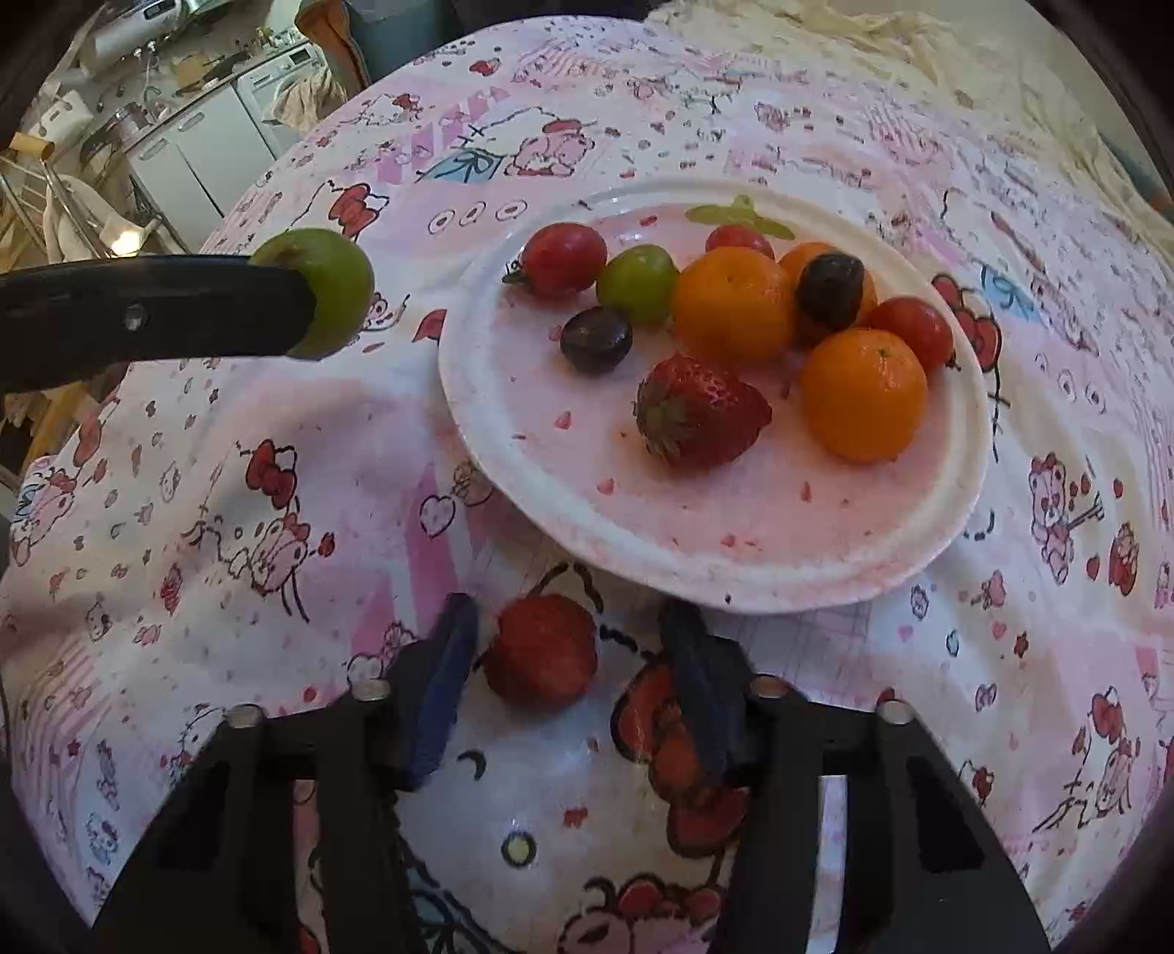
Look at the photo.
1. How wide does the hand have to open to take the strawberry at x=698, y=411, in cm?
3.6 cm
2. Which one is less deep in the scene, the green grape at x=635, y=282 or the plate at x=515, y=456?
The plate
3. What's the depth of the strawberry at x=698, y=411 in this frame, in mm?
116 mm
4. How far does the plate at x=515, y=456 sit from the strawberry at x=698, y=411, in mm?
50 mm
